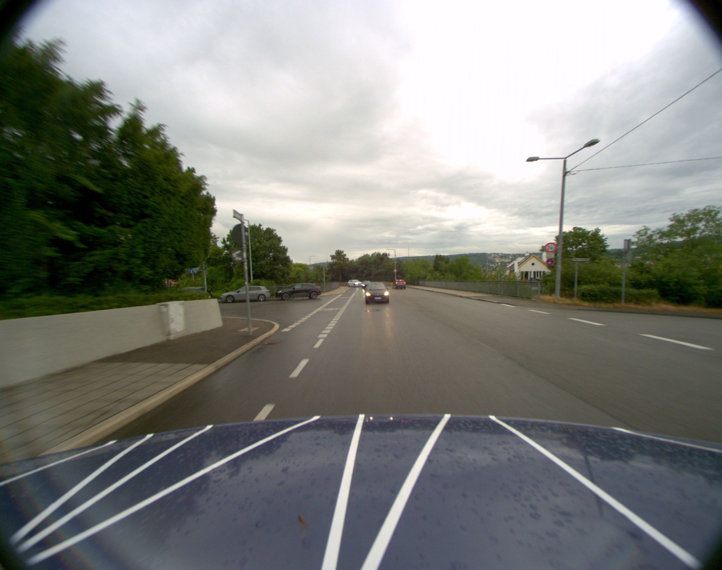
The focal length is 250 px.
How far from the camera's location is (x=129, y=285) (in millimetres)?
6765

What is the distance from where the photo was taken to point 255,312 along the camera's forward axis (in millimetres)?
15963

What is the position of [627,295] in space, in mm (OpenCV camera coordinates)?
(14605, 454, 13938)

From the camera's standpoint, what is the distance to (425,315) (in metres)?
11.8

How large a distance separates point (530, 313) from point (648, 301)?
7693 millimetres

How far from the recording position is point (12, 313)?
13.8 feet

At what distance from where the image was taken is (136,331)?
19.4 ft

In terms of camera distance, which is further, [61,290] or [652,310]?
[652,310]

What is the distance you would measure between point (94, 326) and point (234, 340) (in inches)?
115

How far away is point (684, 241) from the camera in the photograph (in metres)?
28.1

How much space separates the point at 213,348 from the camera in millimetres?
6538

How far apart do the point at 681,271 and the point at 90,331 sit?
24.3 m

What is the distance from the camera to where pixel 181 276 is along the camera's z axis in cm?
847

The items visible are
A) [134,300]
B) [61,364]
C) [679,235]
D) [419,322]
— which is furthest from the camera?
[679,235]

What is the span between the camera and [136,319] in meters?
5.97

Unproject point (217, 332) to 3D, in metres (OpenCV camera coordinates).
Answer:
(-5.03, 1.56, 8.81)

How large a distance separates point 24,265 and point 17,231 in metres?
0.73

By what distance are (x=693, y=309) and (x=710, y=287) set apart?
1943 millimetres

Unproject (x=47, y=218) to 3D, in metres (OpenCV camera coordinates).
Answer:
(-5.87, -1.29, 4.73)

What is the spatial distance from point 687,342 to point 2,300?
14.8 m

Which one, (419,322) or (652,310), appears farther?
(652,310)

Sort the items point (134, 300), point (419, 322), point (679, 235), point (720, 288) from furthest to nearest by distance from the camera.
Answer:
point (679, 235) > point (720, 288) > point (419, 322) > point (134, 300)

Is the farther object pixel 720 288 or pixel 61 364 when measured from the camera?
pixel 720 288
